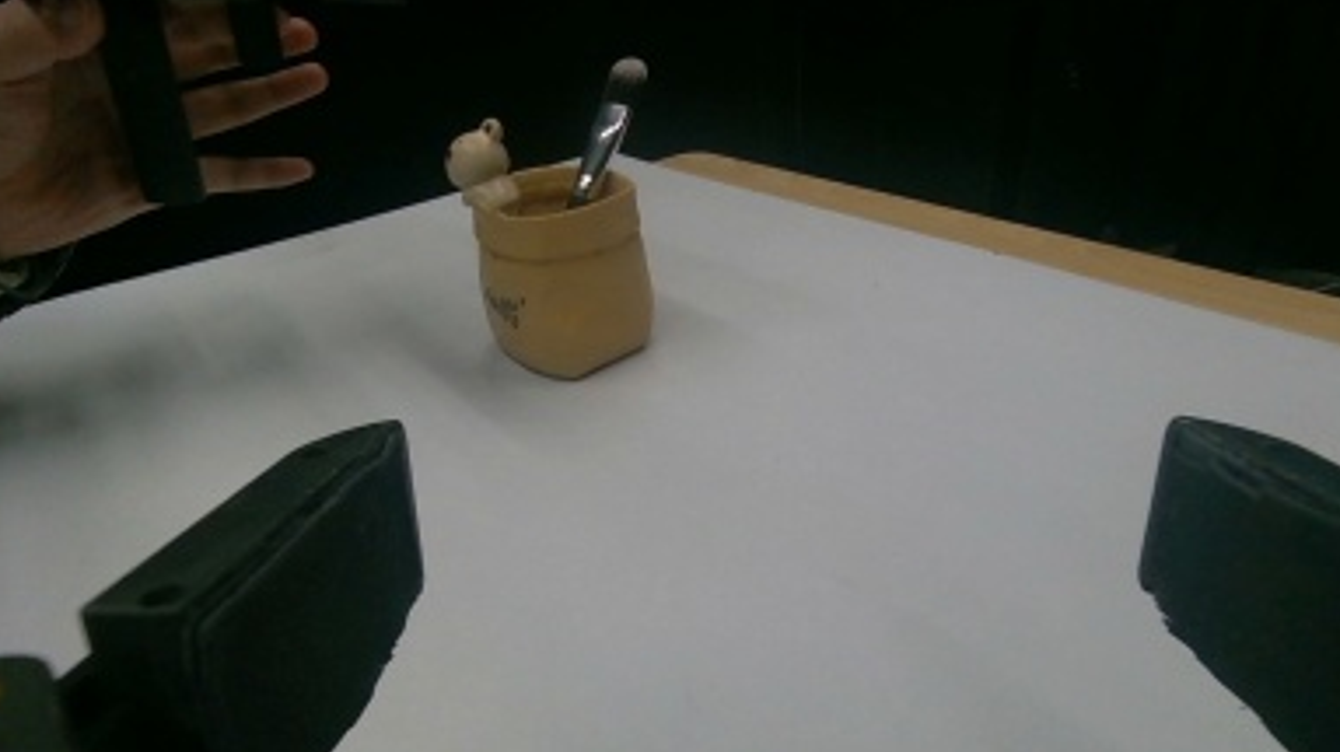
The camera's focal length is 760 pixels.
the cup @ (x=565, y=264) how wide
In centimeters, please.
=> 7.5 cm
